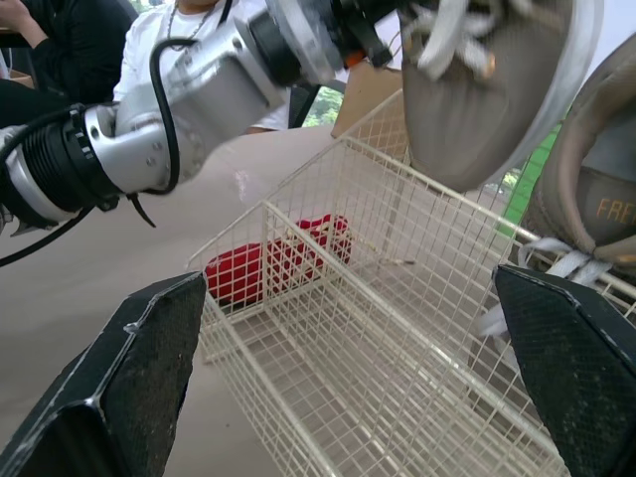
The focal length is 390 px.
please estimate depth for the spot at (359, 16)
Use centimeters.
20.9 centimeters.
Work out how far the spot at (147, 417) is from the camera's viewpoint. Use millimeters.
67 millimeters.
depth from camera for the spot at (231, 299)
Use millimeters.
374 millimeters.
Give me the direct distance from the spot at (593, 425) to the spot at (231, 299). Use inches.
13.2 inches.
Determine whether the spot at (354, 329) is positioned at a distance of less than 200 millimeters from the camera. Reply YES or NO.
NO.
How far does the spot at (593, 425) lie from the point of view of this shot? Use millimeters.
65 millimeters.
